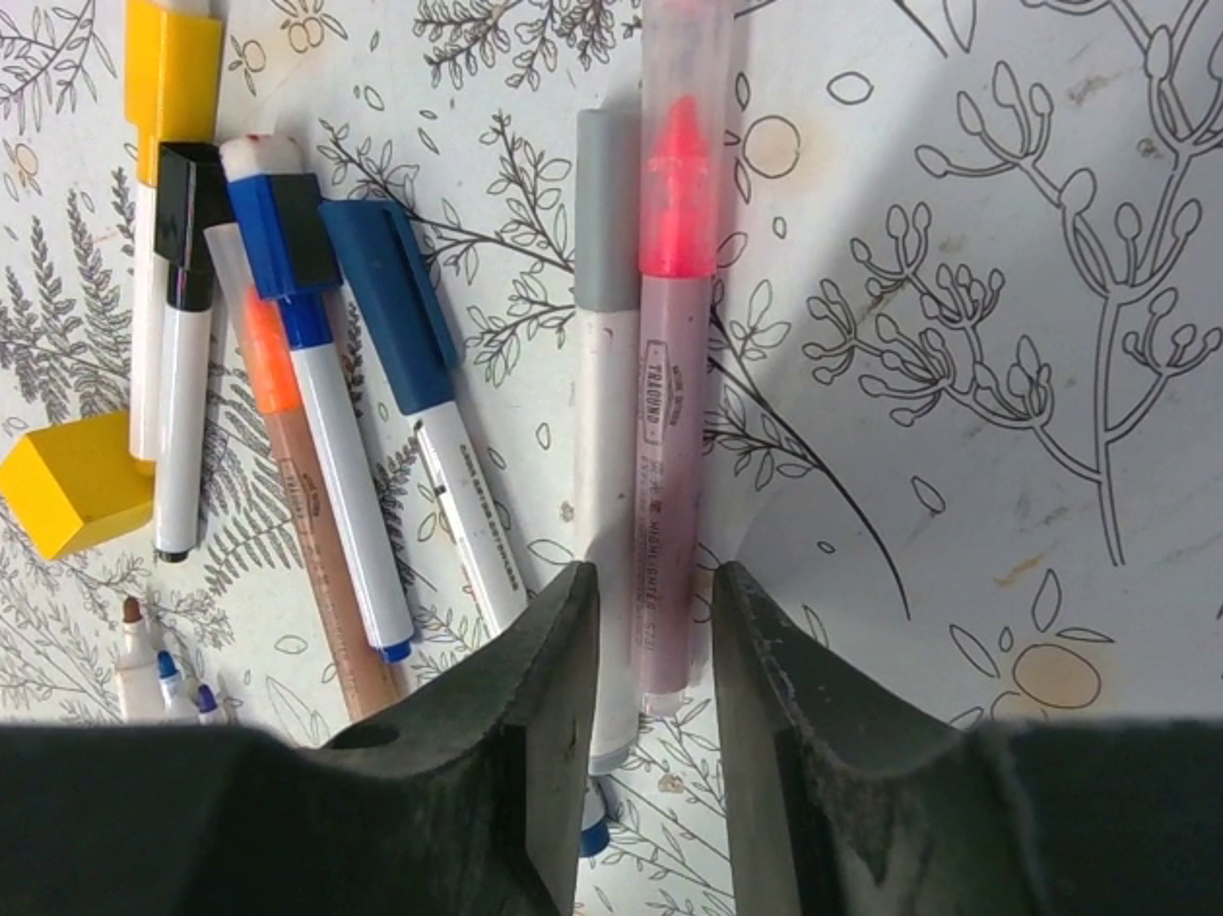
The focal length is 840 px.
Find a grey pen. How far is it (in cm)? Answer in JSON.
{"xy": [606, 387], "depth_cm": 14.6}
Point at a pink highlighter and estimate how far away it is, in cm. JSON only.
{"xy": [674, 427], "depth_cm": 14.3}
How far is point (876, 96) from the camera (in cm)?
11.9
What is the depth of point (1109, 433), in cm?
11.9
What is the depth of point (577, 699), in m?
0.111
